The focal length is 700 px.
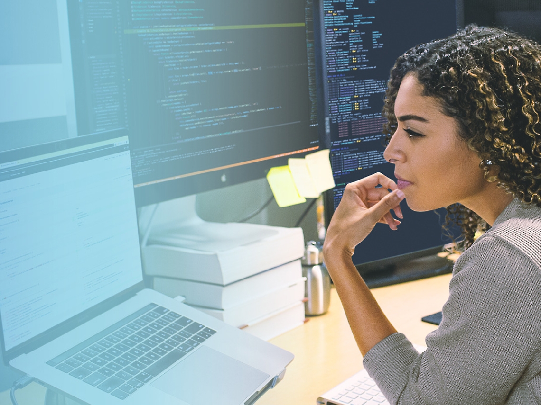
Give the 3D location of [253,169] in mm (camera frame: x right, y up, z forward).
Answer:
(-31, 62, 1309)

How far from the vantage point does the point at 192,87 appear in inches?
40.8

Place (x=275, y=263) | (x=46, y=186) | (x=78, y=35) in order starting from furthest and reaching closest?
(x=275, y=263) → (x=46, y=186) → (x=78, y=35)

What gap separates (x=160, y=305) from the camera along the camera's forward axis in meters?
0.91

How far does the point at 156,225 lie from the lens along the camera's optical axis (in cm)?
123

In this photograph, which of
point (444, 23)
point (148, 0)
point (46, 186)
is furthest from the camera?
point (444, 23)

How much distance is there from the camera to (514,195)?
0.90 meters

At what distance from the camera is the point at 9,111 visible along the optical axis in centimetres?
43

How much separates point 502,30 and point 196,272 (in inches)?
24.3

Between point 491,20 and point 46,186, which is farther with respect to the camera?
point 491,20

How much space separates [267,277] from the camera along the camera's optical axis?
4.18 feet

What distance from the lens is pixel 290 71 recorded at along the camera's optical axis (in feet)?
4.45

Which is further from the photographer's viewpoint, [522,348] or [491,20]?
[491,20]

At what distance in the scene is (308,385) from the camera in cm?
110

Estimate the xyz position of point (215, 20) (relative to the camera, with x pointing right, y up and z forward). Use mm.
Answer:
(-97, 325, 1258)

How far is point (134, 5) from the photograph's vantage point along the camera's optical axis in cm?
104

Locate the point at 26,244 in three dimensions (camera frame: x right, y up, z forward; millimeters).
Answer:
(-204, -36, 607)

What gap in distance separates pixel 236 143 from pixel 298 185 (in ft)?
0.77

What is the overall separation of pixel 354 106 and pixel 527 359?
828 millimetres

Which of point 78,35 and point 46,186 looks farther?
point 46,186

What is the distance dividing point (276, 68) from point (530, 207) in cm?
61

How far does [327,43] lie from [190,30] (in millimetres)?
439

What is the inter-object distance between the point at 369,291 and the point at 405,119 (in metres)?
0.25
